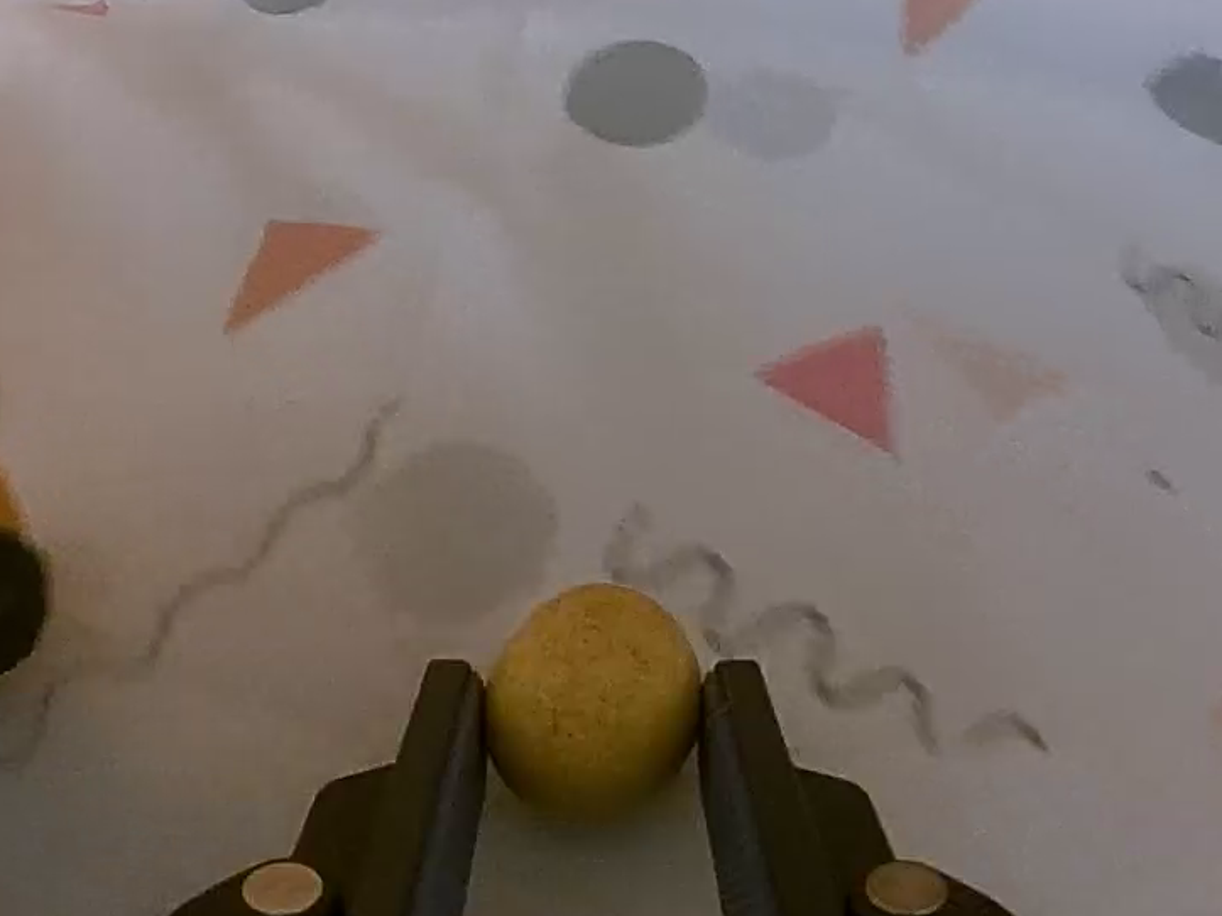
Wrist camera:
[request] In the real world, how wide is the small yellow fruit? Don't use digits.
[reply] one inch
[request] I'd like the distance from the camera to the small yellow fruit. Don't use digits.
[reply] four inches
